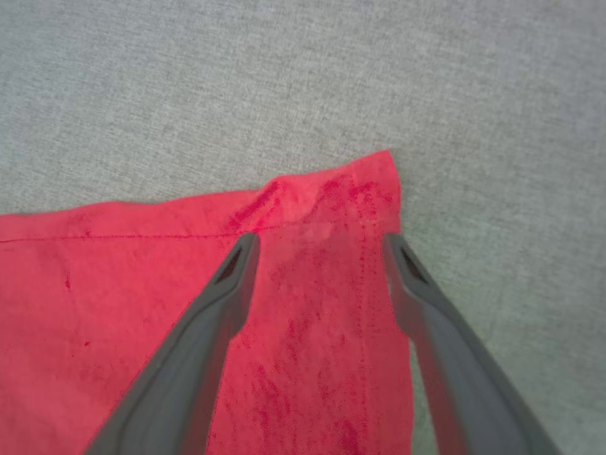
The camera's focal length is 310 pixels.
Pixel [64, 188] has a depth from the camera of 15 cm.
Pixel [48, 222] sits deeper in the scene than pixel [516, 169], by 3 cm.
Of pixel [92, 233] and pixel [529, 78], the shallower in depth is pixel [529, 78].
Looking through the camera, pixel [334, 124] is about 13 cm away.
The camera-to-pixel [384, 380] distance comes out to 12 cm.
